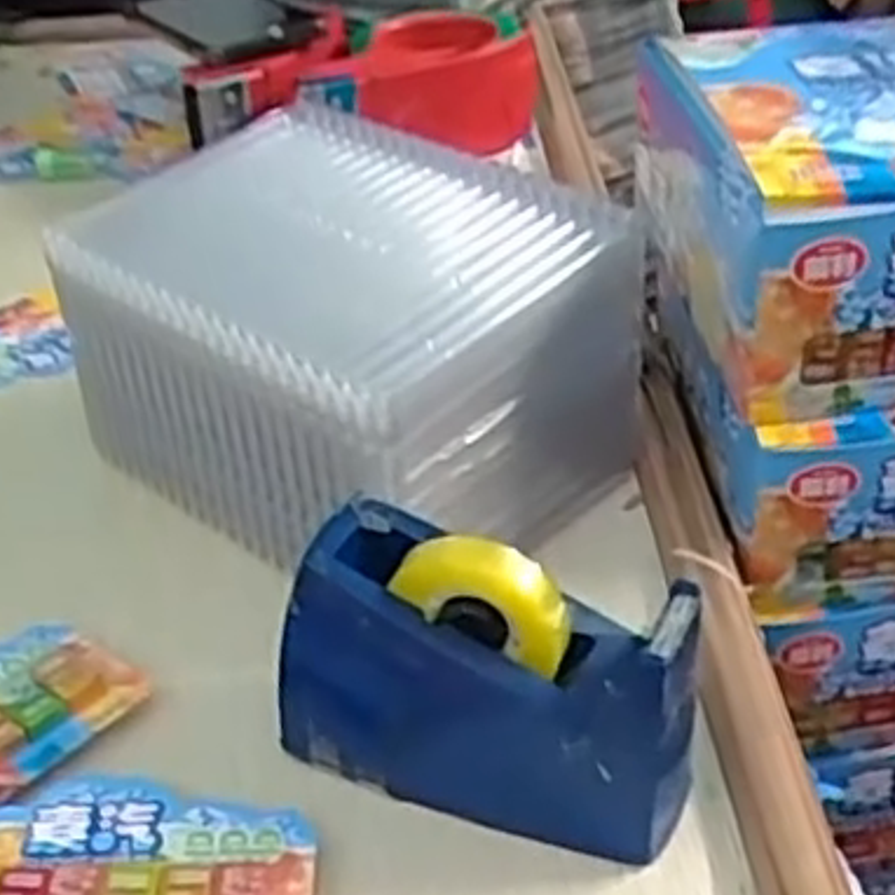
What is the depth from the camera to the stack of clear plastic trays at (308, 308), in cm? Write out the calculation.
Opposite edges: (56, 297), (643, 297)
Physical span parallel to the image plane ≈ 24.6 cm
Span in pixels = 643 - 56 = 587 px
Focal length ≈ 1420 px
Depth = focal length × physical span / span in pixels = 1420 × 24.6 / 587 = 59.5 cm
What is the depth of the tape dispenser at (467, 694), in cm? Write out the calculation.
Opposite edges: (281, 627), (693, 735)
Physical span parallel to the image plane ≈ 14.0 cm
Span in pixels = √((693 - 281)² + (735 - 627)²) = 426 px
Depth = focal length × physical span / span in pixels = 1420 × 14.0 / 426 = 46.7 cm
